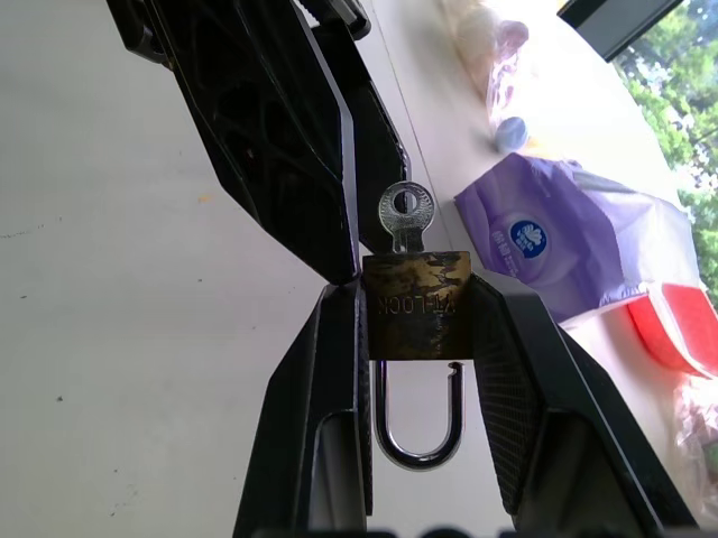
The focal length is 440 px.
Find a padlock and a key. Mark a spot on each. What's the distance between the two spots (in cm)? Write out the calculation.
Padlock: at (416, 305), depth ≈ 9.3 cm
Key: at (403, 216), depth ≈ 9.8 cm
Difference in the image plane ≈ 1.9 cm
Depth difference = 9.8 − 9.3 = 0.5 cm
Total distance = √(difference in the image plane² + depth difference²) = √(1.9² + 0.5²) = 2.0 cm
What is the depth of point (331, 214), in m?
0.091
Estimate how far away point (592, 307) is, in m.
0.258
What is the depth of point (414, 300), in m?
0.093
